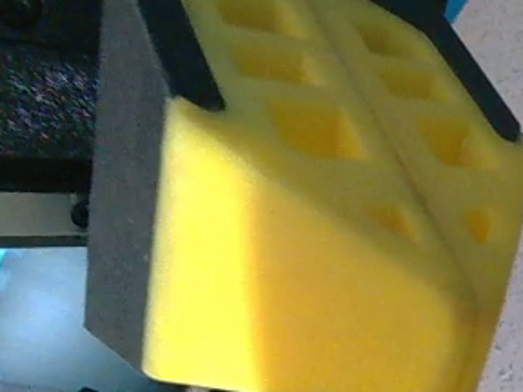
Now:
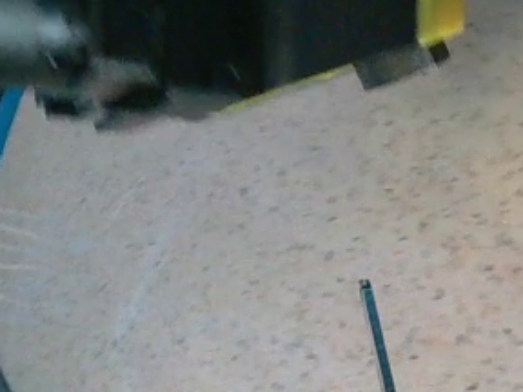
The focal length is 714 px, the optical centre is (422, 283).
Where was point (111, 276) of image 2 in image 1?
hidden
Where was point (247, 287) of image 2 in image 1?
out of view
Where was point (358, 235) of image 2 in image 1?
out of view
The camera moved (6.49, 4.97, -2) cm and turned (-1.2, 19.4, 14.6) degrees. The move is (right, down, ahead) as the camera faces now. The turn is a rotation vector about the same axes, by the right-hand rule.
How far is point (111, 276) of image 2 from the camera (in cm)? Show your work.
Match in image 1: hidden, so can't triangulate
Depth by eye: about 39.1 cm
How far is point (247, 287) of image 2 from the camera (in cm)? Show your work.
Match in image 1: out of view, so can't triangulate
Depth by eye: about 29.7 cm
